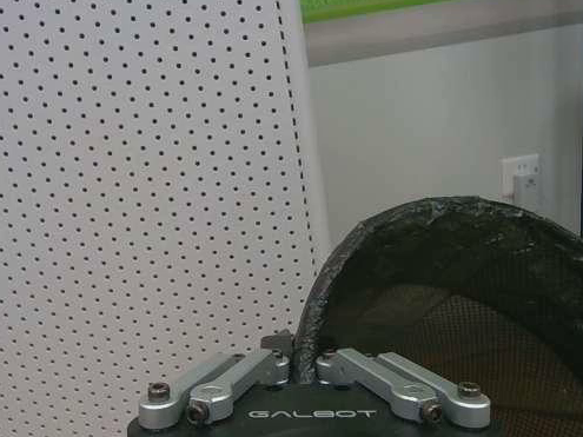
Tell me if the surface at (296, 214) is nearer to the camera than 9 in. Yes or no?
no
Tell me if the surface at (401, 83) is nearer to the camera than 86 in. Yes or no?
yes
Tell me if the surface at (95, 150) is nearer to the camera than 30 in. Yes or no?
yes
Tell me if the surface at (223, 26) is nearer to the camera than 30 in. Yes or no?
yes
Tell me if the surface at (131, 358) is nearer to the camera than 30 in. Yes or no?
yes
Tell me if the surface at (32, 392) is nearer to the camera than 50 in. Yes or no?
yes
